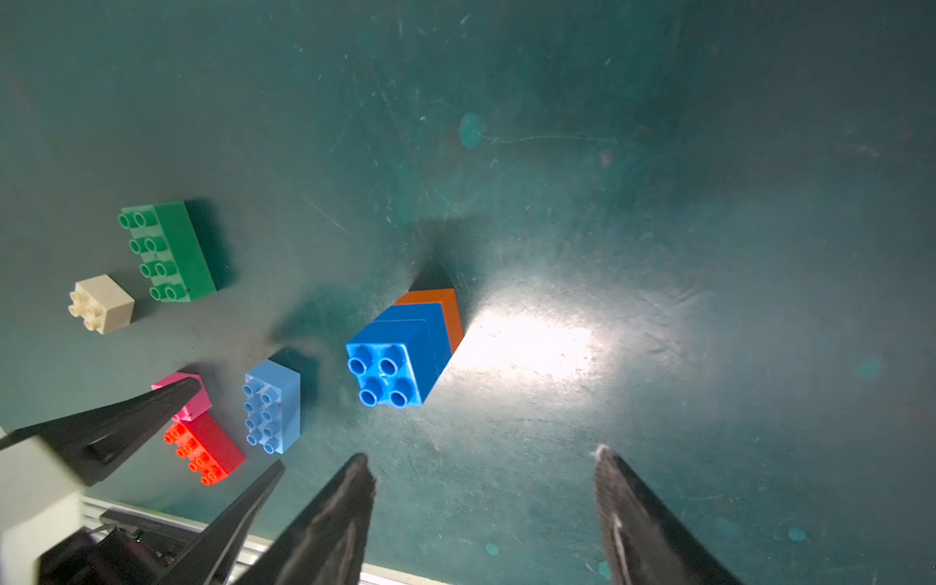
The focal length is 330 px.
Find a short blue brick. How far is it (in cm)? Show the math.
Pixel: (271, 382)
Edge pixels: (271, 361), (271, 453)
Size in the image = 453 - 361 = 92 px
Real size: about 6.9 cm
Depth = focal length * real size / size in the image = 330 * 6.9 / 92 = 24.8 cm
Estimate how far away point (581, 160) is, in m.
0.154
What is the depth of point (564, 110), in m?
0.150
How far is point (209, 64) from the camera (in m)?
0.198
